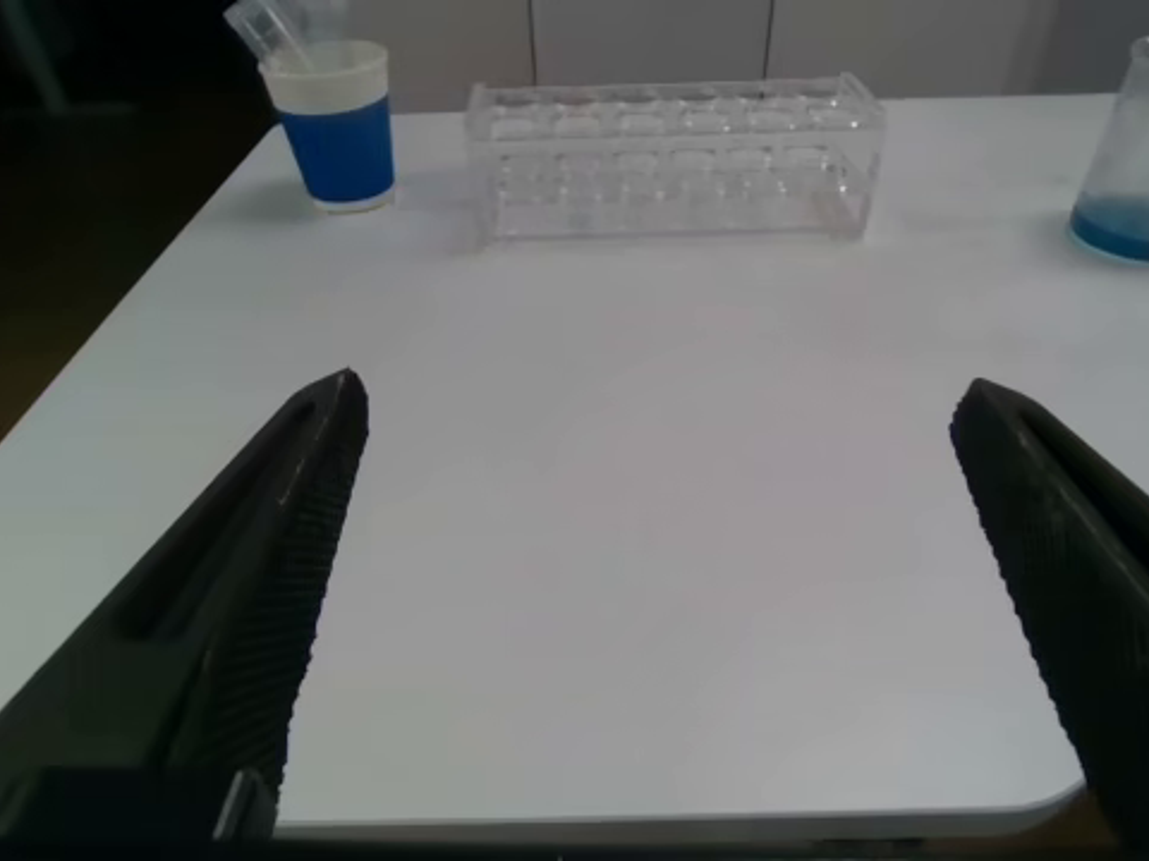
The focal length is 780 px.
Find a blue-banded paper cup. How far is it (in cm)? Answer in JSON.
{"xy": [326, 96], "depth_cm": 46.2}
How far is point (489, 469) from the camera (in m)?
0.32
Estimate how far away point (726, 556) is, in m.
0.28
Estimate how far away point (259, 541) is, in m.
0.09
